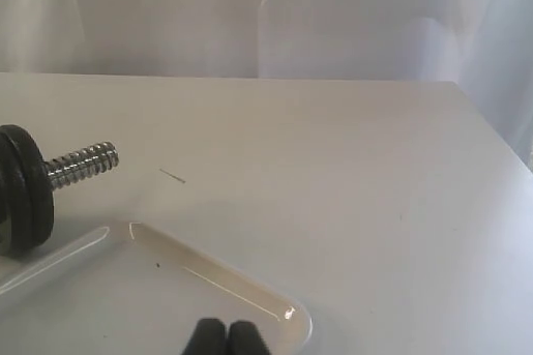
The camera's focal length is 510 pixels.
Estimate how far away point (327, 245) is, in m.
0.434
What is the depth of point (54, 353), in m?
0.340
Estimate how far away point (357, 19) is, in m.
0.759
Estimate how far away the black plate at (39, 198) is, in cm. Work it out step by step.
Actual size ~ 8.7 cm
Opposite edges: (12, 125), (49, 234)
Size in the image = sqrt((49 - 12)**2 + (234 - 125)**2) = 115 px
Distance = focal length * actual size / size in the image = 510 * 8.7 / 115 = 38.6 cm
